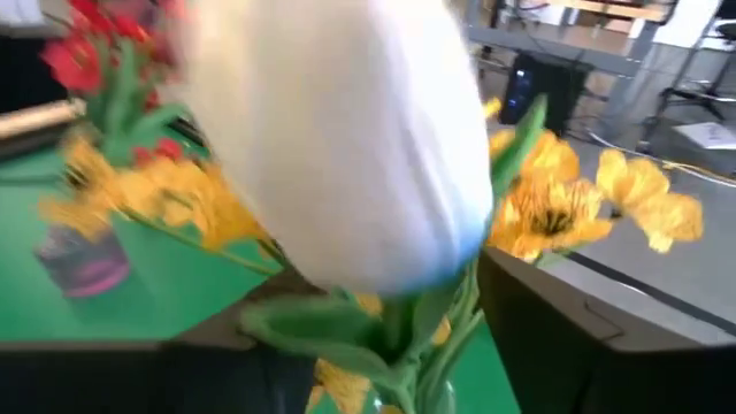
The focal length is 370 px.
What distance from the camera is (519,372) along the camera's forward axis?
0.276 ft

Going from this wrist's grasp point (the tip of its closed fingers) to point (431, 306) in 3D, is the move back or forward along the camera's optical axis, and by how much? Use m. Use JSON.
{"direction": "back", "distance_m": 0.021}

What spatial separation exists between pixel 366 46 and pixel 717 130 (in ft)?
12.186

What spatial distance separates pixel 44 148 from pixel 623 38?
3261mm

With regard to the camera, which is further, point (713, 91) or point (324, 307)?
point (713, 91)

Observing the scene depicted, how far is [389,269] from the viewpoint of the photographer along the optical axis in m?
0.078

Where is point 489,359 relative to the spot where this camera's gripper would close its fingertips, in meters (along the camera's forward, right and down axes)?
(0.274, 0.115, 0.141)

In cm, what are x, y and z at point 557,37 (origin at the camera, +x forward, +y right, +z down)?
(260.8, 133.5, -117.1)

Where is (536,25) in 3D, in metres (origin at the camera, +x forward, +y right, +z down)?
(2.802, 1.278, -1.344)

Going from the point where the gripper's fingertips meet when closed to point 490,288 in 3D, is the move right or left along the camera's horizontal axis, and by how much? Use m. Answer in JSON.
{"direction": "right", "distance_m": 0.022}

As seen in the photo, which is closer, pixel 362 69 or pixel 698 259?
pixel 362 69

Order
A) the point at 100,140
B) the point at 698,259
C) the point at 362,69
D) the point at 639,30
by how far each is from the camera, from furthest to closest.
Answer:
the point at 639,30, the point at 698,259, the point at 100,140, the point at 362,69

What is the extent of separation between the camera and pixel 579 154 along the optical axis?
8.423 feet

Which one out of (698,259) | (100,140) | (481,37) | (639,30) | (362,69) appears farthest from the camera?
(481,37)

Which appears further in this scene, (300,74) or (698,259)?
(698,259)

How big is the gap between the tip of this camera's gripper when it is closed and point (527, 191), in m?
0.067

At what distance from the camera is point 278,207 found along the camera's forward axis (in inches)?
2.84

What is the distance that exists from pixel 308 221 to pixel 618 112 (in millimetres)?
3252

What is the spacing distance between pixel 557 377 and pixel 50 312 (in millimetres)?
503

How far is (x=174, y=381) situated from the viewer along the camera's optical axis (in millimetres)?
35

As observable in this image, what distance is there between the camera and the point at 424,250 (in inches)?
3.07

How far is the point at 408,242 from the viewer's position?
0.249 feet

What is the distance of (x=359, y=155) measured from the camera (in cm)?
6.7

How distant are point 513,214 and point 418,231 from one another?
0.264 ft

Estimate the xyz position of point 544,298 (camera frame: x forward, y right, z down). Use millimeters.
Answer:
(75, 36, 19)

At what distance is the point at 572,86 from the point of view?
2.435m
